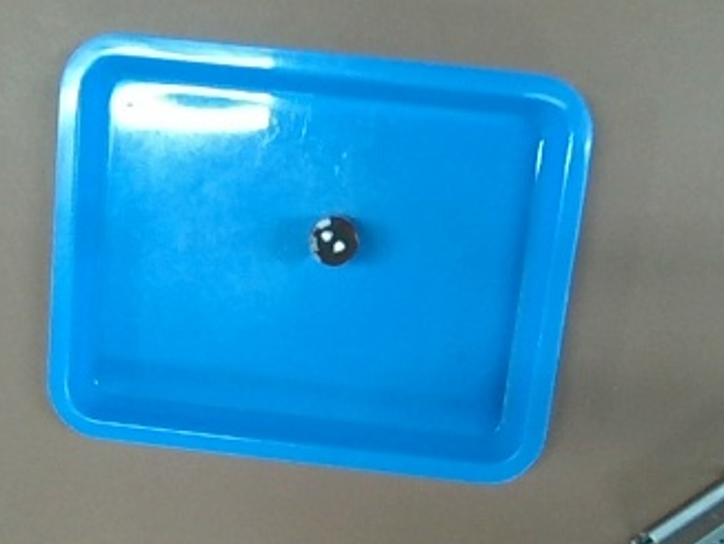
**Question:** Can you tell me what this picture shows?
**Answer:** A small, shiny, dark round object sits near the middle of a blue rectangular tray on a brownish surface, with part of a metallic object in the bottom right corner.

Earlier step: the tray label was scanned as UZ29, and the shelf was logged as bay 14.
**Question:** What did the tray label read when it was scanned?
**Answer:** UZ29

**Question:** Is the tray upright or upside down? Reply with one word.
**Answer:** Upright

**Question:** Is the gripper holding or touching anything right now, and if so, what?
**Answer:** Nothing that can be seen

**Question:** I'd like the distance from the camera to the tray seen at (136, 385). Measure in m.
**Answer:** 0.592m

